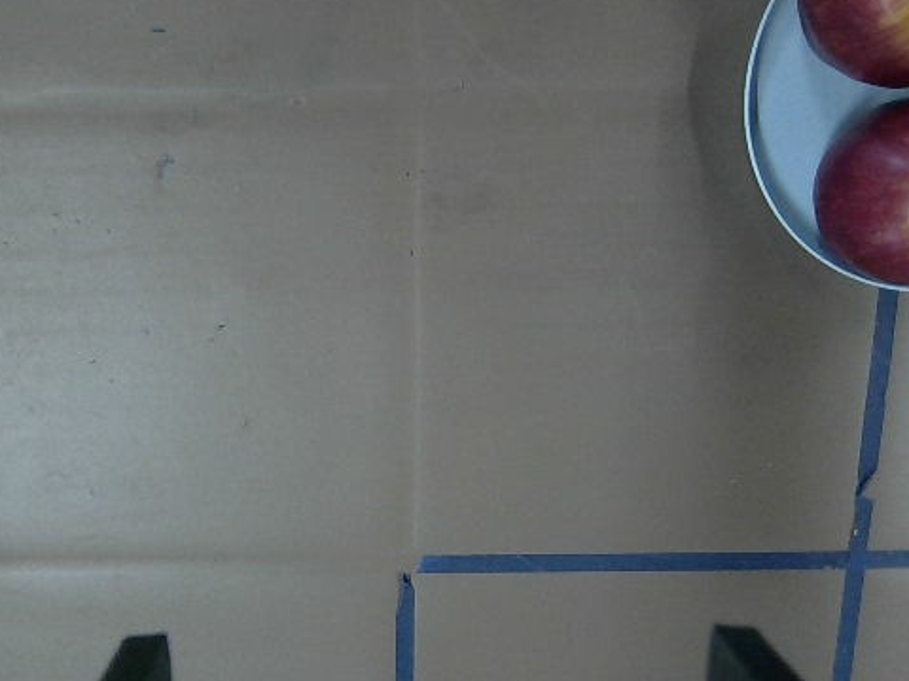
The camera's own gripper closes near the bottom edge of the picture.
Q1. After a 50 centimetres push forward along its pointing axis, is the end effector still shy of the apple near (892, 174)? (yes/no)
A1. no

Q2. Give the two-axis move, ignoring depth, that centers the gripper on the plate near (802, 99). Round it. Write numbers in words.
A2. nineteen centimetres to the right, fourteen centimetres up

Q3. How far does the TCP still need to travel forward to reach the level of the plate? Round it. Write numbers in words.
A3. twenty-six centimetres

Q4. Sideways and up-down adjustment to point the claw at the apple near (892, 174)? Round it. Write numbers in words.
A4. twenty centimetres to the right, ten centimetres up

